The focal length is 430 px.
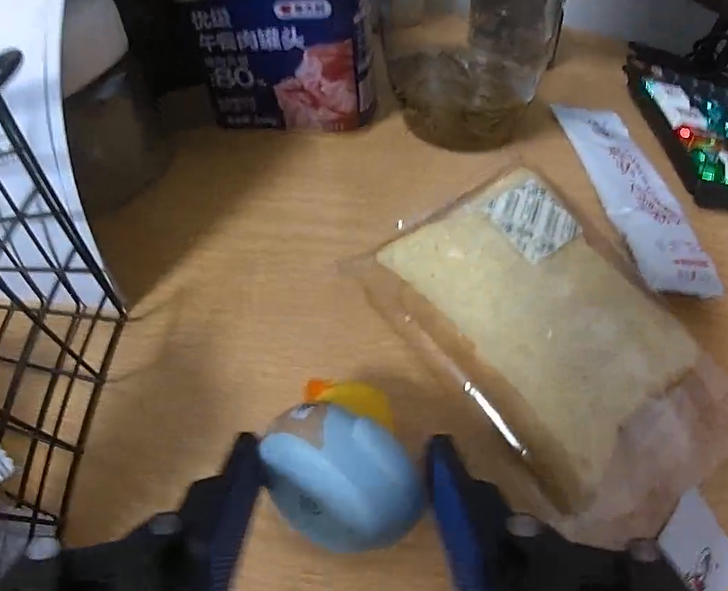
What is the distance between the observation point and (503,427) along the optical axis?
12.5 centimetres

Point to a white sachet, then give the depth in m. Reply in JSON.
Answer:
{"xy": [639, 199], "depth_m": 0.178}

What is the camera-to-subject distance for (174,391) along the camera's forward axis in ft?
0.476

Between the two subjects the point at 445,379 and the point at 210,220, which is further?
the point at 210,220

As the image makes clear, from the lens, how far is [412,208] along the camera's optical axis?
18.7 cm

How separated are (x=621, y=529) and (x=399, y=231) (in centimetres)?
14.6

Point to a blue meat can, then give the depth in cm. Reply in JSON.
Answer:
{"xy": [289, 45], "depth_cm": 17.2}

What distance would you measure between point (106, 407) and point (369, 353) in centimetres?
10.5

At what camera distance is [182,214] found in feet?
0.631

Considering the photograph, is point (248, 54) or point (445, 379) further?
point (248, 54)

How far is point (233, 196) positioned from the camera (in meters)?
0.197

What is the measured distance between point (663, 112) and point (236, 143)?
0.259 meters

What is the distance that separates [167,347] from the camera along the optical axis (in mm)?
155

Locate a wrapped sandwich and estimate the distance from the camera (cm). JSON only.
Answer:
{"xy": [534, 325], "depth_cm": 13.2}

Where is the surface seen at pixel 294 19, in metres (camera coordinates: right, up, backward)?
(-0.029, 0.123, -0.161)

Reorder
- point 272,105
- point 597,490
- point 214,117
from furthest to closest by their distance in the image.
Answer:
point 214,117
point 272,105
point 597,490

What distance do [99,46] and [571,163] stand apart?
9.33 inches

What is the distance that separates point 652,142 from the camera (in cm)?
21.8

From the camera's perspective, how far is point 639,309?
13.5 centimetres

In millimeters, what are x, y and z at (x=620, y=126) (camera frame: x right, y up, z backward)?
(163, 109, -222)

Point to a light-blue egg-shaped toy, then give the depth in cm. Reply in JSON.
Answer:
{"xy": [345, 478], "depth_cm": 9.1}

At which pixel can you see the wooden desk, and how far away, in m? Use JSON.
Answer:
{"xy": [275, 269], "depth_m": 0.172}

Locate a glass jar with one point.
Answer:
(464, 94)
